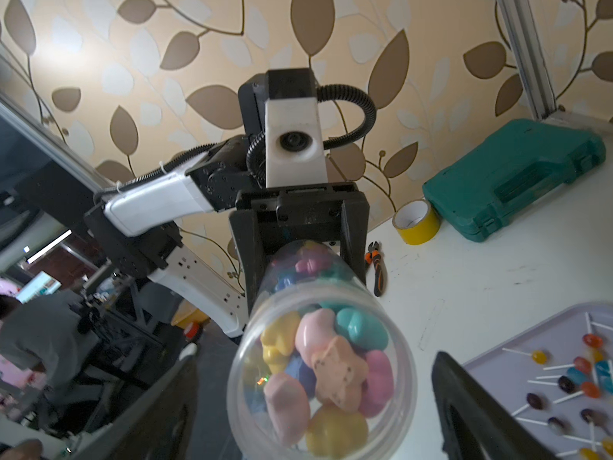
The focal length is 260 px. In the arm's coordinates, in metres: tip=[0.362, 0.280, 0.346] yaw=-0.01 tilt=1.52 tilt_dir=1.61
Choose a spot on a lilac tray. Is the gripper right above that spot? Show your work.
Lilac tray: pixel (503, 371)
Going straight down, the gripper lands at: (310, 370)
Error right in the image ≈ 0.060 m
Error up in the image ≈ 0.143 m
Image right, in the arm's axes = (cos(yaw), sin(yaw)) = (cos(-0.01), sin(-0.01)) = (1.000, -0.010)
Image up, in the arm's axes = (-sin(yaw), cos(yaw)) = (0.010, 1.000)
Move = error right × image right + error up × image up = 0.060 × (1.000, -0.010) + 0.143 × (0.010, 1.000) = (0.061, 0.142) m
New position = tip + move = (0.362, 0.280) + (0.061, 0.142) = (0.423, 0.422) m
Length of the move = √(0.061² + 0.142²) = 0.155 m
Lined up (within 0.02 m)? 0.155 ≥ 0.02, so no
